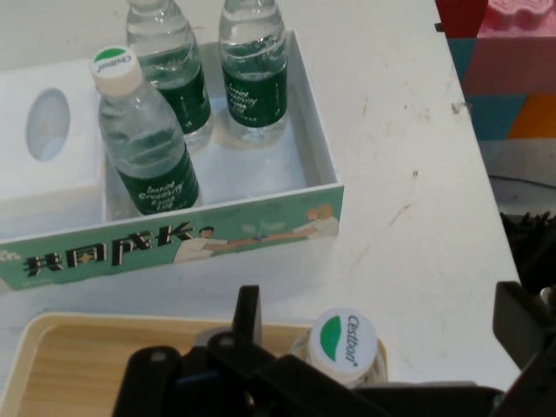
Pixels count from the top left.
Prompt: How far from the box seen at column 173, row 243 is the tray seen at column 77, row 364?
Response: About 0.124m.

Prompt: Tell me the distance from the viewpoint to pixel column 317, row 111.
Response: About 0.467m.

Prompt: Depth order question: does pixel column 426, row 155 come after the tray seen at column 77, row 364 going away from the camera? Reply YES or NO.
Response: YES.

